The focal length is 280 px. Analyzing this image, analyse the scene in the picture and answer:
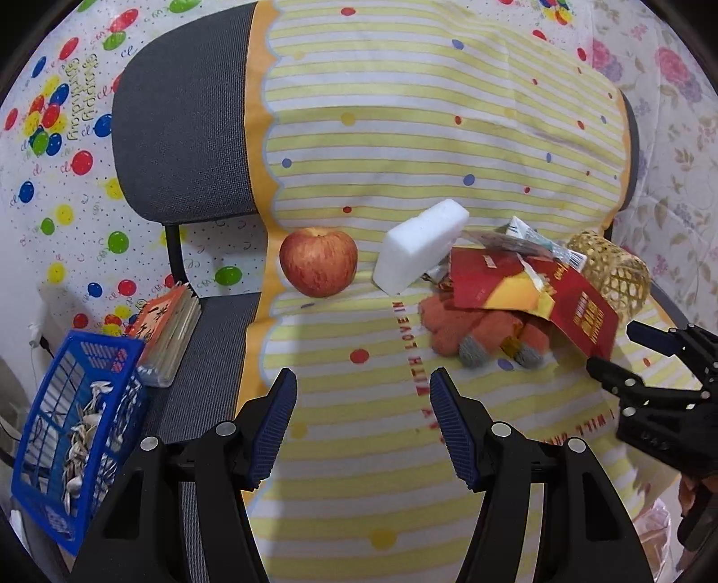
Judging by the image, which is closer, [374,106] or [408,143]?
[374,106]

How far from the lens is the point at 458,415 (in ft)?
0.276

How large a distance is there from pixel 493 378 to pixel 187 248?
0.475 metres

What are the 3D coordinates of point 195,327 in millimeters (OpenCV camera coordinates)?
(-172, 23, 250)

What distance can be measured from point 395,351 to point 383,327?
1.13 inches

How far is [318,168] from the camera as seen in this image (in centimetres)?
24.6

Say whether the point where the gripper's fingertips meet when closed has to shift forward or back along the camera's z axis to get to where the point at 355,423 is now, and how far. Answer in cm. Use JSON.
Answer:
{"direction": "forward", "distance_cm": 4.4}

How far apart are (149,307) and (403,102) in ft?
1.106

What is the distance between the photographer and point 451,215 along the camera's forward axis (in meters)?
0.247

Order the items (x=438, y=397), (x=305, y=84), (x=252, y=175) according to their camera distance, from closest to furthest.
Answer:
(x=438, y=397), (x=305, y=84), (x=252, y=175)

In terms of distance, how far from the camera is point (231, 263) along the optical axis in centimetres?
45.1

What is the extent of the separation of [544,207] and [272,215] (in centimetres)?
36.0

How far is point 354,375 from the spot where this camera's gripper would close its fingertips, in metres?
0.077

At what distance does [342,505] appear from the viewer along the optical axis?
132 mm

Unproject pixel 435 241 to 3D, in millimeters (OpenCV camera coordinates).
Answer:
(65, -57, 237)

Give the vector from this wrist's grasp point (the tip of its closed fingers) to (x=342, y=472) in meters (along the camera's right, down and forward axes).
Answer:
(-0.012, 0.068, 0.018)

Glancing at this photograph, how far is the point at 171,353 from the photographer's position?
0.656 ft

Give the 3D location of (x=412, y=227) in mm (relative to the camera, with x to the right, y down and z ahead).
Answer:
(43, -67, 229)

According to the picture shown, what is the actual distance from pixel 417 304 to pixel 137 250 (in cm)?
46.4

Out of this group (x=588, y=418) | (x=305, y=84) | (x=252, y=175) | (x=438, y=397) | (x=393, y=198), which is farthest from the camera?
(x=393, y=198)

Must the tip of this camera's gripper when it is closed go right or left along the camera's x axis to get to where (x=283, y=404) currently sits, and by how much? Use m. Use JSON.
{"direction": "left", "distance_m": 0.029}

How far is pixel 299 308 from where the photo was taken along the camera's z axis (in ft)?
0.862

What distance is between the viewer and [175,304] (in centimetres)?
22.0

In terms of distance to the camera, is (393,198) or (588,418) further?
(393,198)

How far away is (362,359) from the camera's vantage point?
0.216 m

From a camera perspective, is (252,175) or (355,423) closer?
(355,423)

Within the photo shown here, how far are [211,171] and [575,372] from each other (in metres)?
0.393
